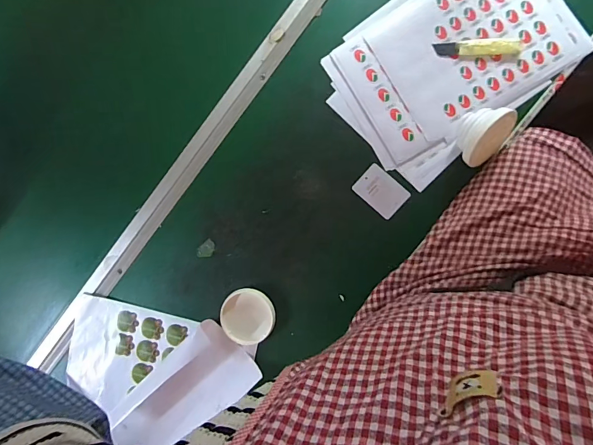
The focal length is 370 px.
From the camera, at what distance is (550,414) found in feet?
0.731

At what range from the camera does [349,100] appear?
1.761 feet

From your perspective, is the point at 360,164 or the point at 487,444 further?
the point at 360,164

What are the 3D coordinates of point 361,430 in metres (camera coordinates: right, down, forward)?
(0.043, 0.139, 0.255)

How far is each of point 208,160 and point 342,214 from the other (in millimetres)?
218

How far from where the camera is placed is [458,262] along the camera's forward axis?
18.92 inches

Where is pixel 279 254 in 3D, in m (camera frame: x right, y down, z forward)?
(-0.026, 0.047, 0.560)

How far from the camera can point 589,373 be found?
0.240 meters

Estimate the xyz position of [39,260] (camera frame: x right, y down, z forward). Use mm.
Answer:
(-414, 61, 593)

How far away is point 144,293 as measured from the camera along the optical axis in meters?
0.570

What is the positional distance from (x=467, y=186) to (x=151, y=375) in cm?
52.8

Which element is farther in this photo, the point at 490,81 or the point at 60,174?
the point at 60,174

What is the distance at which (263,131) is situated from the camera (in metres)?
0.550

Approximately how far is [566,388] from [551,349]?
40 millimetres

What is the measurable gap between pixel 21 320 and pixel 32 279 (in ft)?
0.208

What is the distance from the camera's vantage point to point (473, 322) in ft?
1.056

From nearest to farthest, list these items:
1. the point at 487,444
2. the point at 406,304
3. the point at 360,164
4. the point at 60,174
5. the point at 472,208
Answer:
1. the point at 487,444
2. the point at 406,304
3. the point at 472,208
4. the point at 360,164
5. the point at 60,174

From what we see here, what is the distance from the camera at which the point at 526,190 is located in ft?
1.572

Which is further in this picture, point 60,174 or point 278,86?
point 60,174

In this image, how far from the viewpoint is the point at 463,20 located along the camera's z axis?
0.513 meters

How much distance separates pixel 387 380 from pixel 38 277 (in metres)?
0.570

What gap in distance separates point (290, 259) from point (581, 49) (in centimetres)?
49.0

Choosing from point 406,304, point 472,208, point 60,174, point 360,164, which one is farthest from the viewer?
point 60,174
